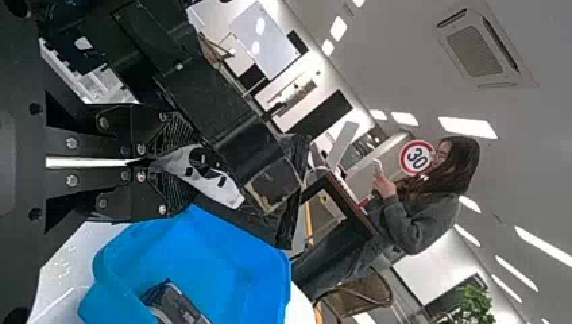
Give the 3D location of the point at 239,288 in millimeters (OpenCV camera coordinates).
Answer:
(-86, 217, 496)

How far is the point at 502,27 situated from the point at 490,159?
2.061 metres

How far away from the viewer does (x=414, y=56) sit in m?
3.615

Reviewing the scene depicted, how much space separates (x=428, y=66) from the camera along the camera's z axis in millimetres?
3543

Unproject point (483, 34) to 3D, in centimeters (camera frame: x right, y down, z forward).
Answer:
(165.5, -108.2, 248.1)

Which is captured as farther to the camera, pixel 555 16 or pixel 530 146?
pixel 530 146

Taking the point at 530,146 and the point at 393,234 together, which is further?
the point at 530,146

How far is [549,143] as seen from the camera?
273.2 cm

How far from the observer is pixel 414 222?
1273mm

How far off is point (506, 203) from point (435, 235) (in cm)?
385.2

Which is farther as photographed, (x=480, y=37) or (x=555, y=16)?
(x=480, y=37)

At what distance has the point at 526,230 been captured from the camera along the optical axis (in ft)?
13.654

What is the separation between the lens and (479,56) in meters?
2.696

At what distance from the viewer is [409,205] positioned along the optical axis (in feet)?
4.409

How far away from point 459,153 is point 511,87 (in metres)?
1.866

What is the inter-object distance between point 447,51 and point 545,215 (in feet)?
7.871

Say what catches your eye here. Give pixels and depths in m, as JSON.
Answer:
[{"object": "bin", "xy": [203, 266], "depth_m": 0.453}]

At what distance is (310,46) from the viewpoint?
6039mm
